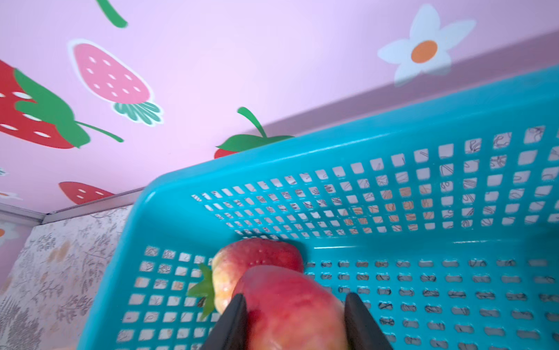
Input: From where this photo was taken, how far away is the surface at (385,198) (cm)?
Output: Roughly 14 centimetres from the viewpoint.
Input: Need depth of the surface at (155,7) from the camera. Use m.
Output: 0.18 metres, roughly.
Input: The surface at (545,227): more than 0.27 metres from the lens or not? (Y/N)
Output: N
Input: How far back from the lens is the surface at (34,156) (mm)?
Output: Around 406 millimetres.
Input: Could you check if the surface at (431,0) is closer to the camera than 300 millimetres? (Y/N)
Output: Y
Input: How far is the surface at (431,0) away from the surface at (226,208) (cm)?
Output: They're about 20 centimetres apart.
